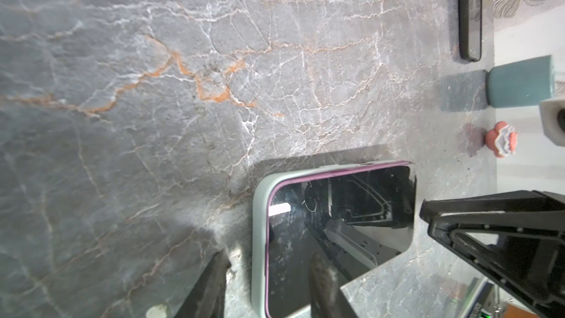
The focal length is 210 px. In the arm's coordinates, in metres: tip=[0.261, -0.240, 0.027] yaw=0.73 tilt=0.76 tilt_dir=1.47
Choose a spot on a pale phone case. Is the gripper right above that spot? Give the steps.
Pale phone case: at (258, 249)
Going straight down, the gripper lands at: (249, 250)
Offset right in the picture ≈ 0.003 m
Offset up in the picture ≈ 0.001 m
Picture right, in the arm's axes = (cos(yaw), sin(yaw)) = (cos(0.73), sin(0.73)) = (0.745, 0.667)
Picture up, in the arm's axes = (-sin(yaw), cos(yaw)) = (-0.667, 0.745)
Move = offset right × picture right + offset up × picture up = 0.003 × (0.745, 0.667) + 0.001 × (-0.667, 0.745) = (0.002, 0.003) m
New position = tip + move = (0.261, -0.240) + (0.002, 0.003) = (0.263, -0.237) m
Distance to move = √(0.002² + 0.003²) = 0.004 m
Lined up (within 0.02 m)? 0.004 < 0.02, so yes
